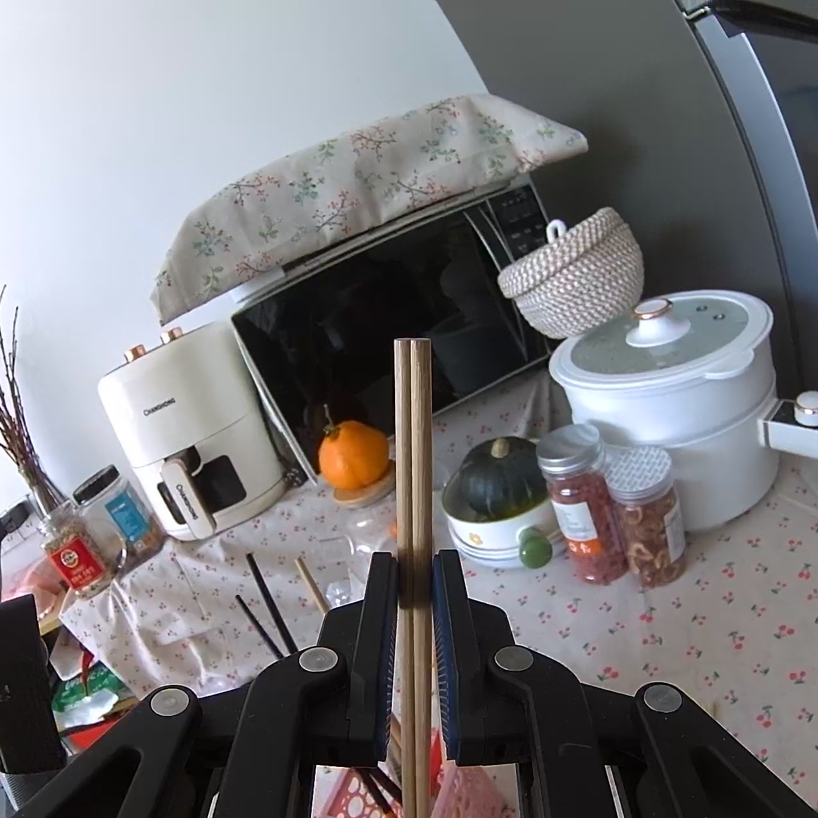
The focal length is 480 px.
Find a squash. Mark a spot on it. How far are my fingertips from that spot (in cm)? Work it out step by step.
Where the fingertips would meet: at (418, 567), depth ≈ 12.9 cm
Squash: at (352, 451), depth ≈ 50.4 cm
Forward = object depth − fingertip depth = 50.4 − 12.9 = 37.5 cm
Right of the fingertips ≈ -6.6 cm
Down from the fingertips ≈ -2.0 cm
Total distance = √(forward² + right² + down²) = √(37.5² + (-6.6)² + (-2.0)²) = 38.1 cm
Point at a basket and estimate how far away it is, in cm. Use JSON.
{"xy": [579, 281], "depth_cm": 45.1}
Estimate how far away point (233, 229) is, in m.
0.50
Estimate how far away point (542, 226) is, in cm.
60.5
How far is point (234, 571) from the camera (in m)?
0.67
